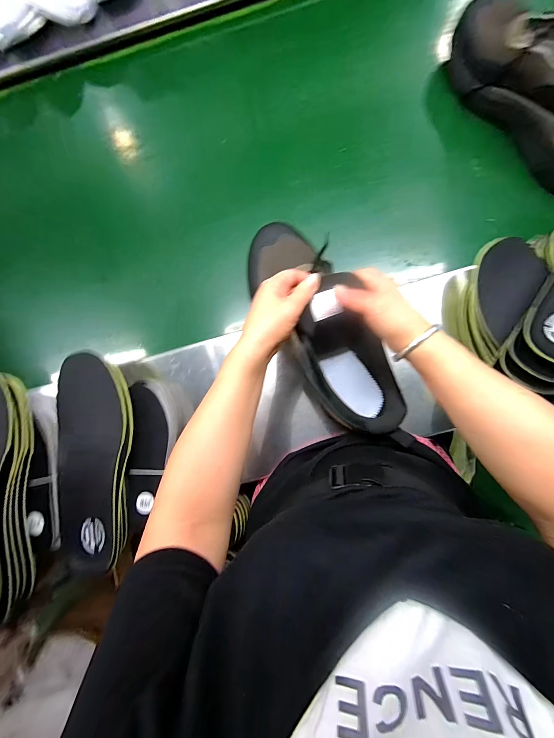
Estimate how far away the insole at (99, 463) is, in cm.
40.2
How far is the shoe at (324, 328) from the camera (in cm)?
38.3
